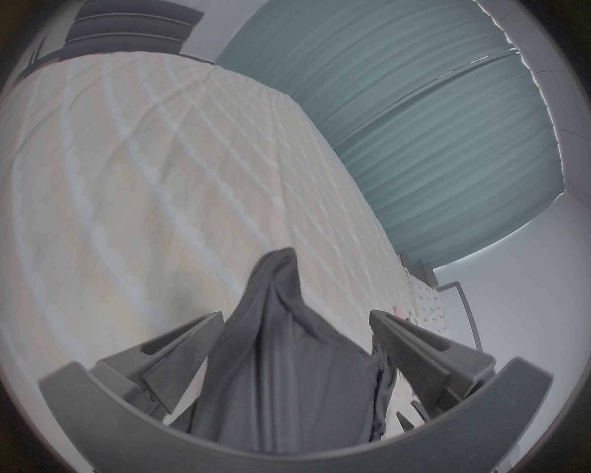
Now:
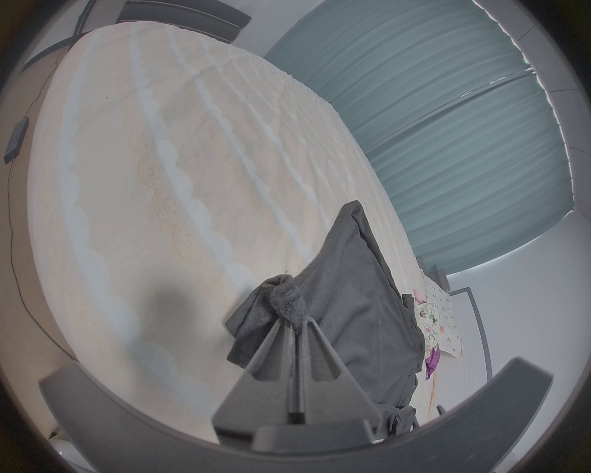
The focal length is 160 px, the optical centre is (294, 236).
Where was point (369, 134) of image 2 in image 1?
[338, 125]
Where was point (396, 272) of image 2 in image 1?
[364, 311]
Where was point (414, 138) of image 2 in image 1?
[390, 126]
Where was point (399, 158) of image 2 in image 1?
[374, 148]
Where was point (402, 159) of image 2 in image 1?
[378, 149]
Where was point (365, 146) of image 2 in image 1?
[335, 138]
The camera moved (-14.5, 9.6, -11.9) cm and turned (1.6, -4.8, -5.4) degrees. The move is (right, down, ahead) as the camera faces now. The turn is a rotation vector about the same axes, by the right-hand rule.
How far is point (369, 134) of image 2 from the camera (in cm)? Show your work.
Match in image 1: (338, 125)
Lens distortion: too large to triangulate
Estimated depth ~ 123.3 cm
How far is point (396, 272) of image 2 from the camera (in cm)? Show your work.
Match in image 1: (364, 311)
Lens distortion: too large to triangulate
Estimated depth ~ 45.7 cm
